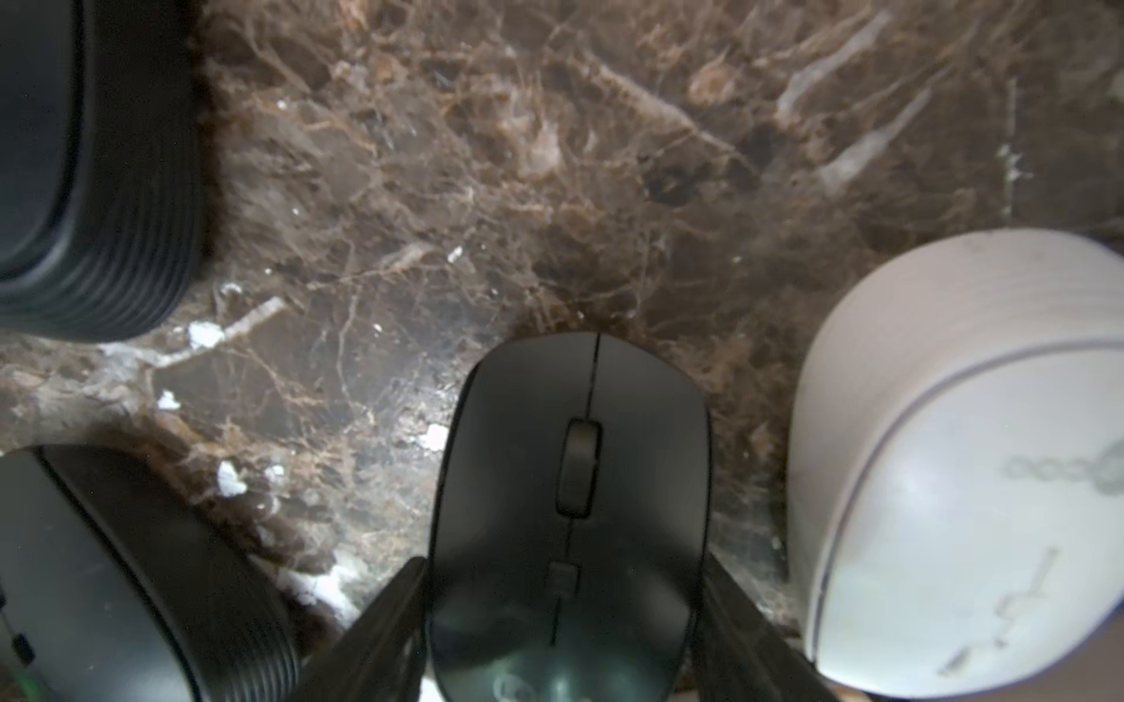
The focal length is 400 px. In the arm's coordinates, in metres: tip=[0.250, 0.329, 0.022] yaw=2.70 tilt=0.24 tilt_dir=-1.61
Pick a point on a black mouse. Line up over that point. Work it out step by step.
Black mouse: pixel (571, 461)
Going straight down, the gripper lands at: (561, 574)
Offset right in the image ~ 0.002 m
Offset up in the image ~ 0.031 m
Image right, in the arm's axes = (cos(yaw), sin(yaw)) = (cos(2.70), sin(2.70)) = (-0.904, 0.427)
Image up, in the arm's axes = (-sin(yaw), cos(yaw)) = (-0.427, -0.904)
Move = offset right * image right + offset up * image up = 0.002 * (-0.904, 0.427) + 0.031 * (-0.427, -0.904) = (-0.015, -0.027) m
Goal = tip + move = (0.250, 0.329) + (-0.015, -0.027) = (0.235, 0.302) m
Distance to move = sqrt((-0.015)**2 + (-0.027)**2) = 0.031 m
Lined up before moving (within 0.02 m)? 0.031 >= 0.02, so no
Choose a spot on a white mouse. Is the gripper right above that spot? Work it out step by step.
White mouse: pixel (961, 461)
Going straight down, the gripper lands at: (561, 574)
Offset right in the image ~ 0.065 m
Offset up in the image ~ 0.041 m
Image right, in the arm's axes = (cos(yaw), sin(yaw)) = (cos(2.70), sin(2.70)) = (-0.904, 0.427)
Image up, in the arm's axes = (-sin(yaw), cos(yaw)) = (-0.427, -0.904)
Move = offset right * image right + offset up * image up = 0.065 * (-0.904, 0.427) + 0.041 * (-0.427, -0.904) = (-0.076, -0.009) m
Goal = tip + move = (0.250, 0.329) + (-0.076, -0.009) = (0.174, 0.320) m
Distance to move = sqrt((-0.076)**2 + (-0.009)**2) = 0.077 m
Lined up (within 0.02 m)? 0.077 >= 0.02, so no
